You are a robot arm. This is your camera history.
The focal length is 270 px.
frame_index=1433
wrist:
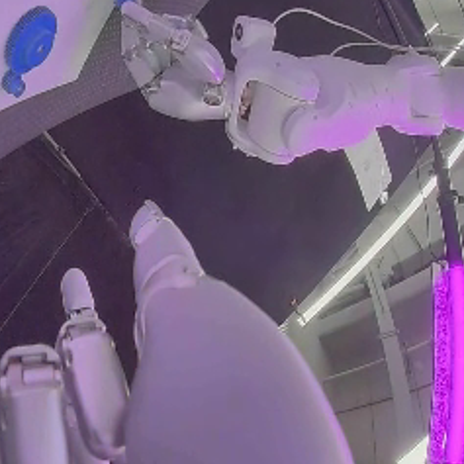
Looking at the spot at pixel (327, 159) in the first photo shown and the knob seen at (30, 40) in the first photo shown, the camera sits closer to the knob seen at (30, 40) in the first photo shown.
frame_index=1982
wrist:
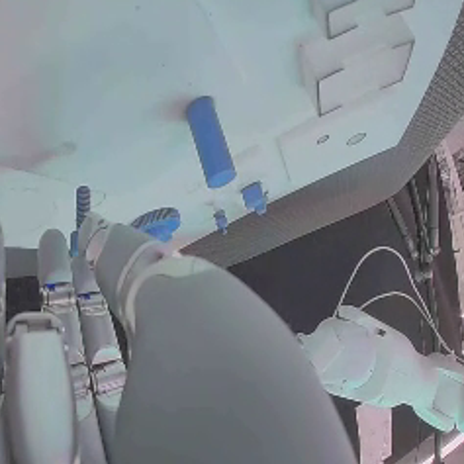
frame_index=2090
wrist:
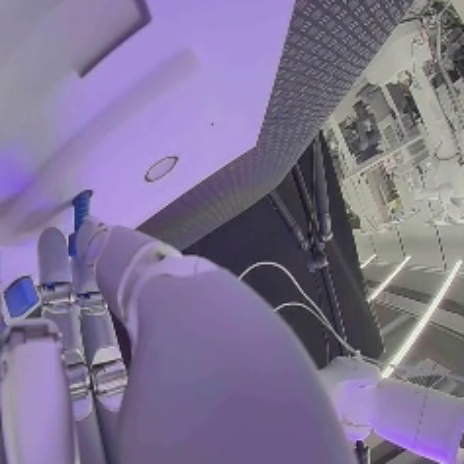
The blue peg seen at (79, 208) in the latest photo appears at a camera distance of 11.6 centimeters.
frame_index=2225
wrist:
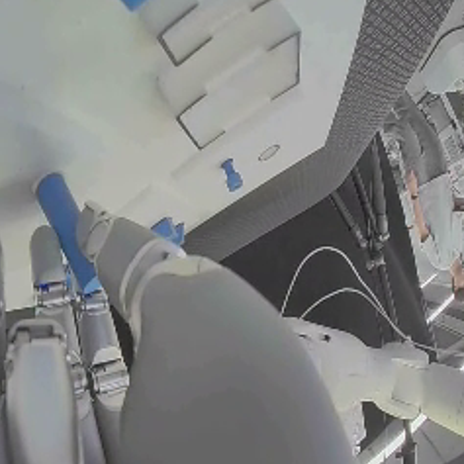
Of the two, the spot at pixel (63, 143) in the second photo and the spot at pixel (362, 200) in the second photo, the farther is the spot at pixel (362, 200) in the second photo.
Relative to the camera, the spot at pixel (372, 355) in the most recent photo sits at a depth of 43.1 centimeters.
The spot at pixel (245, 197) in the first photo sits 108.2 centimeters from the camera.
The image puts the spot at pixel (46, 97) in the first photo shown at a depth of 31.0 centimeters.
